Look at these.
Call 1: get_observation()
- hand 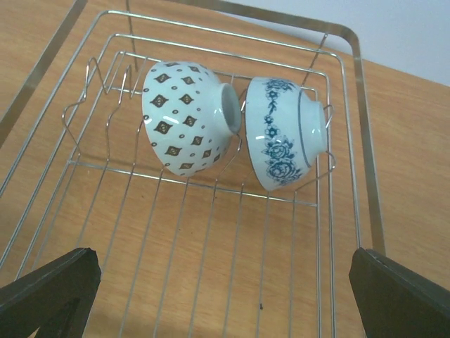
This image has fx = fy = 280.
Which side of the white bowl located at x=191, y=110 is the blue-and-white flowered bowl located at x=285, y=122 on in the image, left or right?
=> Right.
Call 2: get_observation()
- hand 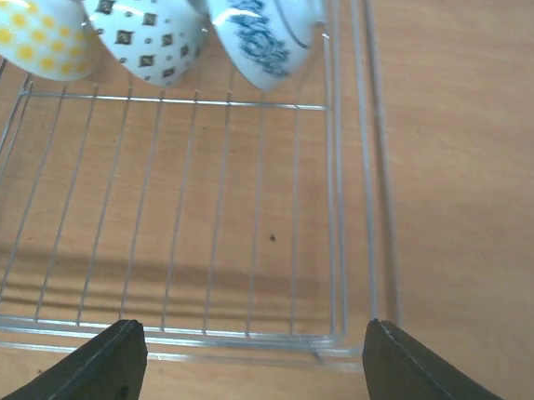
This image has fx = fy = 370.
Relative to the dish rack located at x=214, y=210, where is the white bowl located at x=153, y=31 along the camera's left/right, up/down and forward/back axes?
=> 0.039 m left, 0.129 m up and 0.049 m back.
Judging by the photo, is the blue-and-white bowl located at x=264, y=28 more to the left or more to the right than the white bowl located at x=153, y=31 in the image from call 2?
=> Right.
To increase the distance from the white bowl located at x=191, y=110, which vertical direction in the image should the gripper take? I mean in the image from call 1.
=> Down.
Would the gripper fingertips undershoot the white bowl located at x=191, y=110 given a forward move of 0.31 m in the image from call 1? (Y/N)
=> N.
